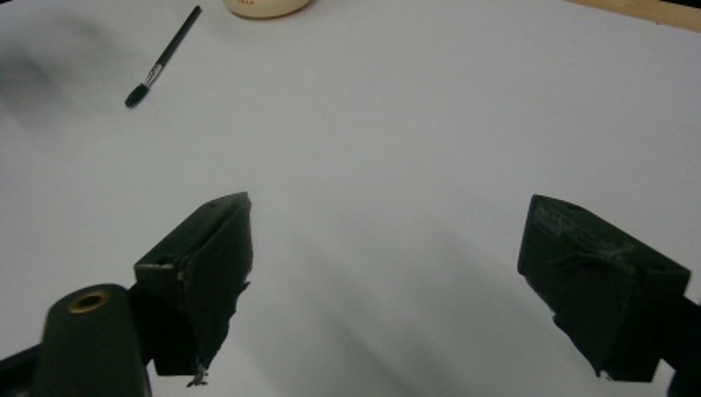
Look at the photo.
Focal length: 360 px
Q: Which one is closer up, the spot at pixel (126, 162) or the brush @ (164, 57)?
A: The spot at pixel (126, 162).
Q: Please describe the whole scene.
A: Two dark gripper fingers are spread apart over a mostly empty white surface with soft shadows on it. A thin dark brush lies toward the upper left, and the bottom of a cream-coloured object shows at the top edge. A strip of light brown, wood-like material is visible in the upper right corner.
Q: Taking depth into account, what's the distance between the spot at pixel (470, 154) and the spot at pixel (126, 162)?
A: 23.3 cm.
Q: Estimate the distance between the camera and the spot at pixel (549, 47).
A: 29.4 cm.
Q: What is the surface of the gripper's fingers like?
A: They are dark and look worn, with scuffs and ragged edges.
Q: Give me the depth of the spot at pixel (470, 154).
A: 22.9 cm.
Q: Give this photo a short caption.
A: Open gripper above a white tabletop
